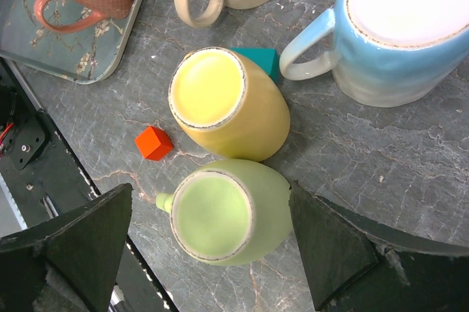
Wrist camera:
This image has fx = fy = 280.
the depth move for the teal block near [263, 55] to reach the pale green mug near [227, 206], relative to the camera, is closer
Along the camera's depth axis, the yellow mug near [227, 102] relative to the cream mug near [207, 17] is closer.
The yellow mug near [227, 102] is the target; the vertical direction the cream mug near [207, 17] needs to travel in the image is down.
